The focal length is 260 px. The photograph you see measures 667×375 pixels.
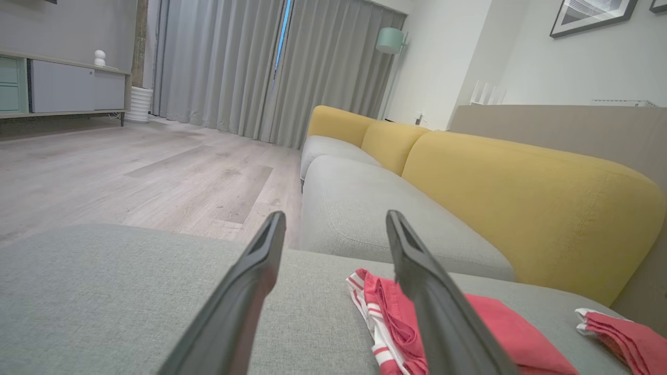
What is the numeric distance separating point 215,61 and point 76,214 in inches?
114.80

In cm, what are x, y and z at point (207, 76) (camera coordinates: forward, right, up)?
(320.9, -160.0, 155.8)

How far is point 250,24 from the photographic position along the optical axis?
10.133 ft

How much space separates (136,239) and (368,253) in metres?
0.429

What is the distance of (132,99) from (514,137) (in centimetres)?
323.5

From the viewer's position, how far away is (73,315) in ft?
0.674

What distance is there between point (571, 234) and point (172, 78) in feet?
13.120

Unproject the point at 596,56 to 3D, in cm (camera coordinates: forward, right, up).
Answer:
(114.5, 127.0, 68.6)

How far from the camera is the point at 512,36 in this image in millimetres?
1670

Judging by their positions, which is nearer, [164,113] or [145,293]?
[145,293]

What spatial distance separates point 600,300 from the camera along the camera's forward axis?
0.663 meters

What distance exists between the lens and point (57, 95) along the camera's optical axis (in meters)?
1.564

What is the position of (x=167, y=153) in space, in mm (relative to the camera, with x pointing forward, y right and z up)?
(1911, -1261, 344)

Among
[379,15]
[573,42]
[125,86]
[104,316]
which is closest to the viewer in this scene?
[104,316]

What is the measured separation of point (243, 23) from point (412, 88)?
2241 mm

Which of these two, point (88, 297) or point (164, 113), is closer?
point (88, 297)

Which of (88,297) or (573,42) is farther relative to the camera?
(573,42)

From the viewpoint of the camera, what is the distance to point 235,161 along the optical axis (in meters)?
2.191

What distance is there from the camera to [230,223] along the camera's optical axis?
3.829ft

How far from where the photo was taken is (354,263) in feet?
1.396

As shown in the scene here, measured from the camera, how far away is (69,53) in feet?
6.252

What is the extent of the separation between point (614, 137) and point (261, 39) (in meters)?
3.487

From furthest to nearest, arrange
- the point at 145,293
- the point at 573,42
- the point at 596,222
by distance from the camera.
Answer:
the point at 573,42
the point at 596,222
the point at 145,293
